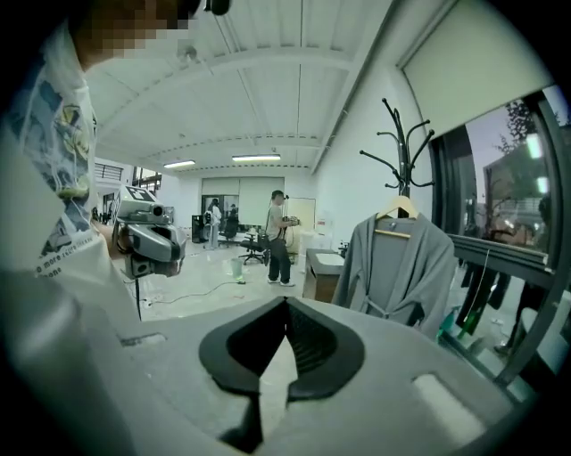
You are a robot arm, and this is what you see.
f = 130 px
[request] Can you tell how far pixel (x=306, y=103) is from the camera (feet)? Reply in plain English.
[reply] 5.4 feet from the camera.
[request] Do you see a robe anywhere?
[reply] yes
